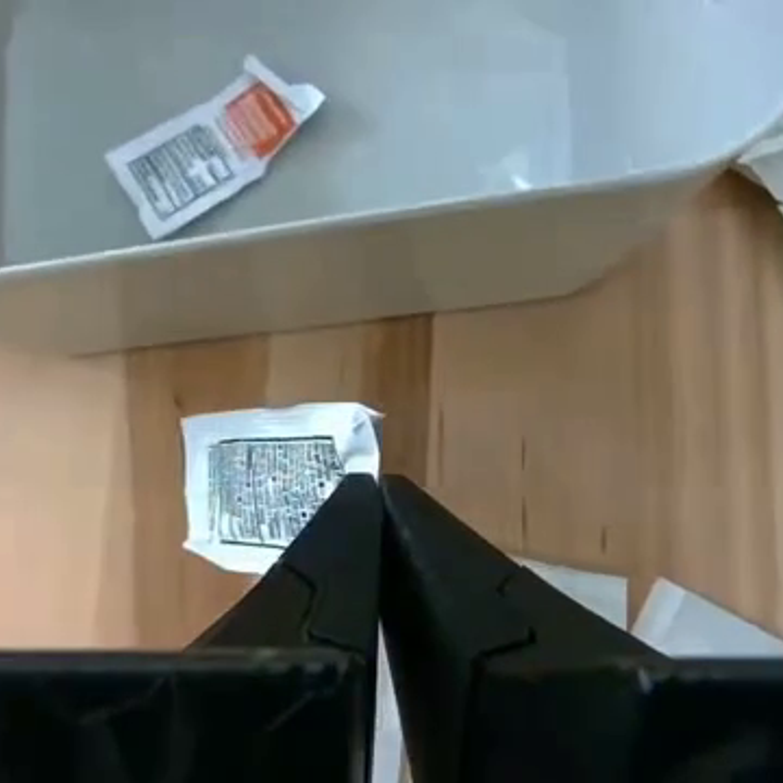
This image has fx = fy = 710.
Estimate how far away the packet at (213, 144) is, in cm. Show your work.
True span ~ 5.7 cm
Endpoints: (133, 200), (300, 85)
Apparent span = sqrt((300 - 133)**2 + (200 - 85)**2) = 203 px
Distance = focal length * true span / apparent span = 710 * 5.7 / 203 = 19.9 cm
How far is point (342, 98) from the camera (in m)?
0.196
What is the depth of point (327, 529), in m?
0.085
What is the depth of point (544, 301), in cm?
17.9
